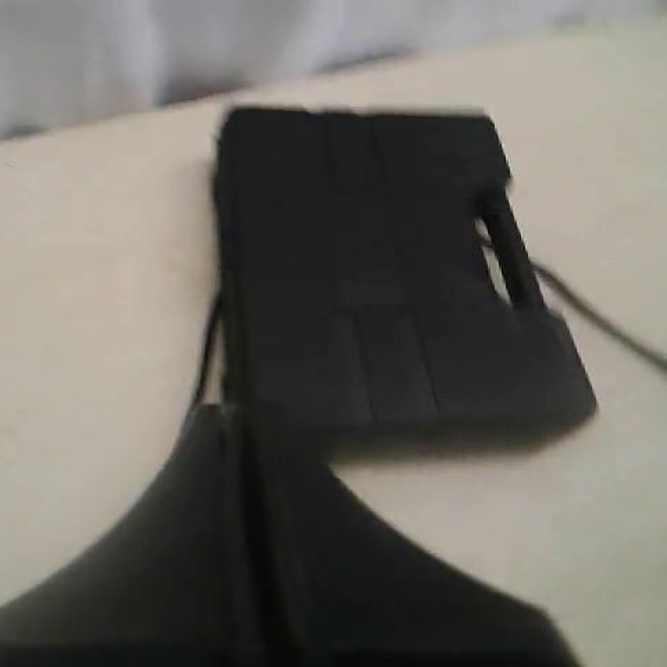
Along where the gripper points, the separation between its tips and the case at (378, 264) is 31.1 cm.
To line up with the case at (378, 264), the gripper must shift right.
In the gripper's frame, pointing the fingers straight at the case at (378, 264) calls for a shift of 8.8 cm to the right and 5.7 cm down.
